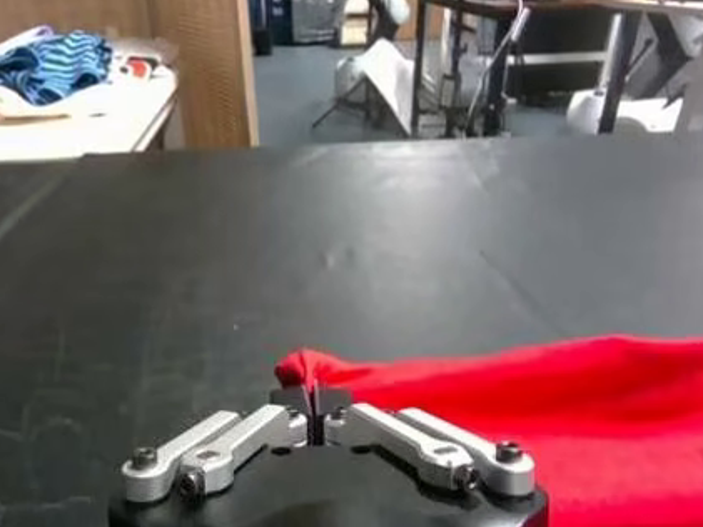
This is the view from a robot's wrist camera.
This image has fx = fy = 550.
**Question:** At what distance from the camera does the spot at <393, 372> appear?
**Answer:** Somewhere near 10.3 inches.

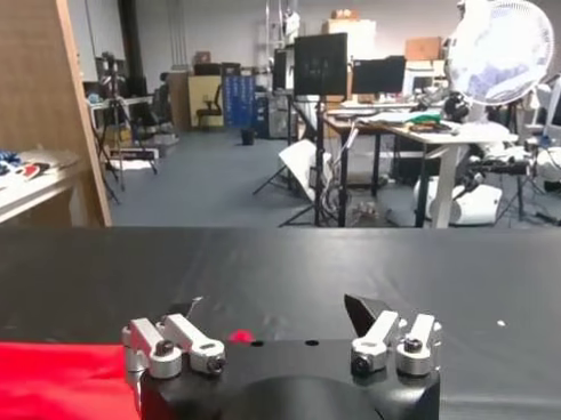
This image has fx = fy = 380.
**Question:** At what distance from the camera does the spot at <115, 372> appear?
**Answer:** Somewhere near 12.2 inches.

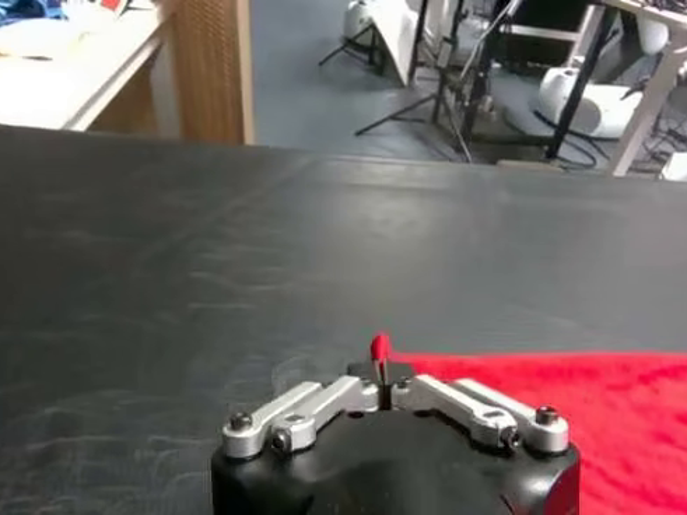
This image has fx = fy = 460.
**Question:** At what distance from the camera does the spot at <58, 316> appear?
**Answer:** Somewhere near 9.1 inches.

